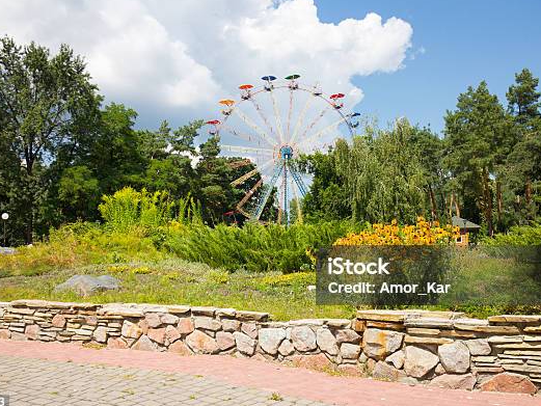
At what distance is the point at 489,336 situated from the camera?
16.4 ft

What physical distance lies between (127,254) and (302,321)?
9.66 metres

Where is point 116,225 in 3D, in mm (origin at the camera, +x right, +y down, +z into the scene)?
(-5459, 813, 18267)

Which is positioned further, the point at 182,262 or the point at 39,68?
the point at 39,68

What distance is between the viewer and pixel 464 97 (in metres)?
40.6

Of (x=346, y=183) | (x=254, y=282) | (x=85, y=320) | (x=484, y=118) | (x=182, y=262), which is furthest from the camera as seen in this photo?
(x=484, y=118)

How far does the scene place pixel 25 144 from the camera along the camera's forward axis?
97.4 feet

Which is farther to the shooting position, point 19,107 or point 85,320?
point 19,107

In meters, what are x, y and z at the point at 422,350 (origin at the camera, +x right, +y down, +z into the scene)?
(1.52, 1.48, 5.23)

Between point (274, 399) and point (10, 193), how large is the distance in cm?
2883

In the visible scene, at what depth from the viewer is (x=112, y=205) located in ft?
63.5

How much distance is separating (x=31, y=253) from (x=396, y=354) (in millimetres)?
12724

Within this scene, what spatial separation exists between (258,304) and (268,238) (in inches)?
172

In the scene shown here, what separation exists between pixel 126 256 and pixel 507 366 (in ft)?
36.2

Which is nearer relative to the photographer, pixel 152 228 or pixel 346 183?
pixel 152 228

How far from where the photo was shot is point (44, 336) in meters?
7.61

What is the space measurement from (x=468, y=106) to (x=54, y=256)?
3416 centimetres

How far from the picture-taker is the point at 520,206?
3806 centimetres

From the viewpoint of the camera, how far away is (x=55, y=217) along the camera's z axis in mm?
30553

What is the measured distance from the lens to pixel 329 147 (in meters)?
26.7

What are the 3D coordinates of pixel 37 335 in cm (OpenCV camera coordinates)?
(-348, 199, 767)

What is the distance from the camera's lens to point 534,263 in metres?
7.40

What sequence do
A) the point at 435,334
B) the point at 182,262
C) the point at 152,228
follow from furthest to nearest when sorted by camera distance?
the point at 152,228
the point at 182,262
the point at 435,334
